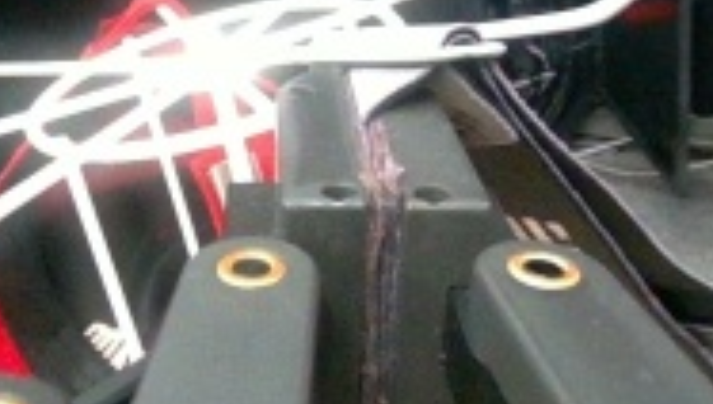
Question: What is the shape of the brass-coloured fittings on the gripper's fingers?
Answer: The brass-coloured fittings are ring-shaped.

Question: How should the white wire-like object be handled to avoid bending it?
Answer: Grip it gently.

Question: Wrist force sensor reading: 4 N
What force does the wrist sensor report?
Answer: The wrist sensor reports a force of 4 N.

Question: At what distance from the camera does the point at <55, 249> appear? (in millimeters) Just the number.
Answer: 384

Question: what depth is the point at <512, 283> at
(in millimeters) Just the number.
Answer: 74

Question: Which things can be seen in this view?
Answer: Gripper parts, white rods, red material, dark cables.

